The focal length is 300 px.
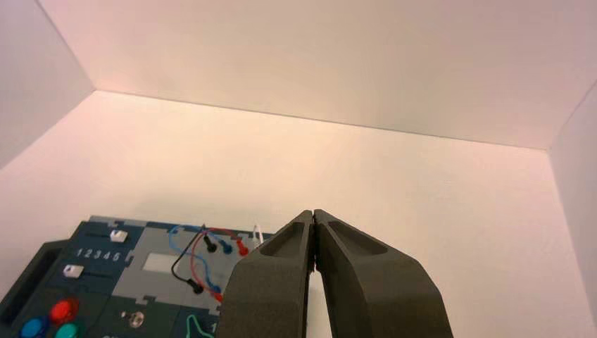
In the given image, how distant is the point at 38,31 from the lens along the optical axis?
0.69m

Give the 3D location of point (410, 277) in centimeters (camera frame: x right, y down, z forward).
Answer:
(2.9, 2.7, 7.4)

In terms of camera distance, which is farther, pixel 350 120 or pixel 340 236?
pixel 350 120

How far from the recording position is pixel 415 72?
1.764ft

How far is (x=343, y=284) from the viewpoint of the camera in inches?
3.44

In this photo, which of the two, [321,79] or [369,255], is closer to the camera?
[369,255]

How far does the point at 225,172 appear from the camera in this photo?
1.998ft

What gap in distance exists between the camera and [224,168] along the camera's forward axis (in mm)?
615

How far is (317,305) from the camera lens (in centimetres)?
41.9

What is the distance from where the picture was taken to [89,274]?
1.320 ft

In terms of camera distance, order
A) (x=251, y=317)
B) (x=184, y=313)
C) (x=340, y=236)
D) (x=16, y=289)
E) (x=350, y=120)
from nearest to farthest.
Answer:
1. (x=251, y=317)
2. (x=340, y=236)
3. (x=184, y=313)
4. (x=16, y=289)
5. (x=350, y=120)

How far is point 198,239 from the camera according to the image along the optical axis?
42.2cm

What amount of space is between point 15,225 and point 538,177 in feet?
3.23

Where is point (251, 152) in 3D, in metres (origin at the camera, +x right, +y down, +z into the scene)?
(-0.089, -0.039, 0.637)

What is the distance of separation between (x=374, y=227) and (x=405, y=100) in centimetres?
26.0

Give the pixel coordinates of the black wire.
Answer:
[180,257]

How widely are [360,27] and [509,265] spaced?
17.45 inches

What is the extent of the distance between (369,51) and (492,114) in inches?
10.13
